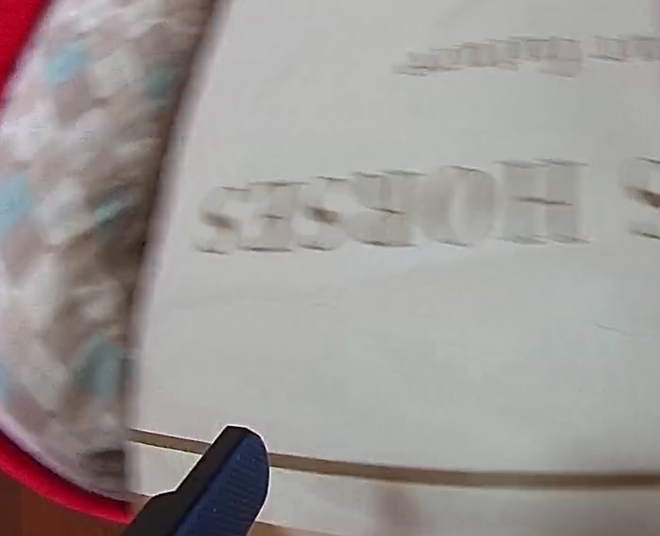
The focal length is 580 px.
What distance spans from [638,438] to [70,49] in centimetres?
36.0

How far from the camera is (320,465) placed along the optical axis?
0.180 m

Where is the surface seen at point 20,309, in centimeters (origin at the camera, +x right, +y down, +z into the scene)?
(-16.8, 2.1, 27.5)

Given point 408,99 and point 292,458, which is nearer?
point 292,458

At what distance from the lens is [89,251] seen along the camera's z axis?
0.301m

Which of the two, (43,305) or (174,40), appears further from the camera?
(174,40)

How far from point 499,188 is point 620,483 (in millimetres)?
102

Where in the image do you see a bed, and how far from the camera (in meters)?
(27, 49), 0.322 meters

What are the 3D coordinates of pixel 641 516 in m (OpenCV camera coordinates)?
(0.082, 0.071, 0.132)

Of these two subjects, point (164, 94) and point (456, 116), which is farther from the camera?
point (164, 94)

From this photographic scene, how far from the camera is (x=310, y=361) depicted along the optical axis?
0.636 feet

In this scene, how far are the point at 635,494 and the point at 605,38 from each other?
0.531 feet

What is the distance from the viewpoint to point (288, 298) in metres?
0.206

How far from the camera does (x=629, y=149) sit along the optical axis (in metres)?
0.168

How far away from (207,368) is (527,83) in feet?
0.518

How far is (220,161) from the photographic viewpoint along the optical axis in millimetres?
245

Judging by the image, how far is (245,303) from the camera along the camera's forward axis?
0.700 feet

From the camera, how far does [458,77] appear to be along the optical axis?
20.7 cm
